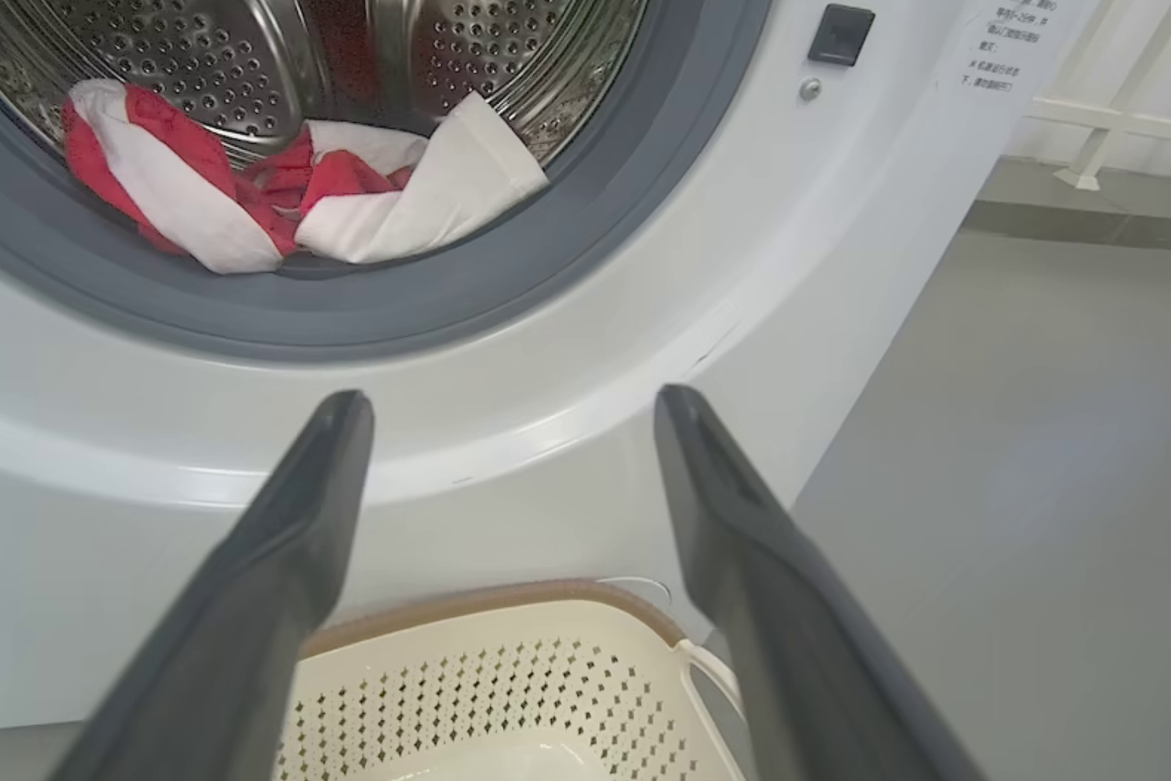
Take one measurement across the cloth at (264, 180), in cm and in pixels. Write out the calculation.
Actual size ≈ 20.4 cm
Opposite edges: (74, 173), (536, 190)
Apparent size = √((536 - 74)² + (190 - 173)²) = 462 px
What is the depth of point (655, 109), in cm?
29.2
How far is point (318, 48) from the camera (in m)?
0.57
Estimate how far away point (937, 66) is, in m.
0.28
